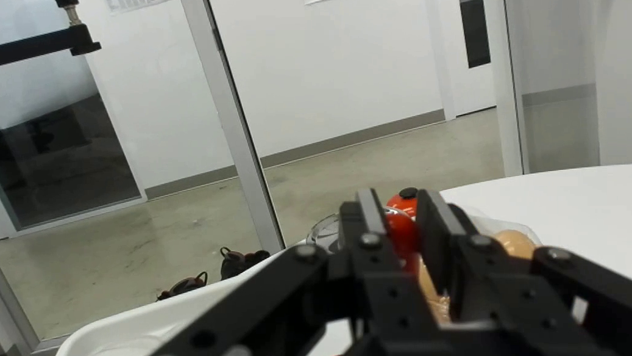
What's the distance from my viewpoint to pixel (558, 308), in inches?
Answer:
That's 3.8 in.
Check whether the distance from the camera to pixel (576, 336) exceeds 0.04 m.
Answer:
yes
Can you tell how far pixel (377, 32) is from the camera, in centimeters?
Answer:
I'd estimate 259.9 cm.
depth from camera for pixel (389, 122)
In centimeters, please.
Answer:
About 279.7 cm.
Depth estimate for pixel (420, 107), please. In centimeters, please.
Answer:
I'd estimate 277.8 cm.
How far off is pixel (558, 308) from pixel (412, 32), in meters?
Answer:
2.715 m or so.
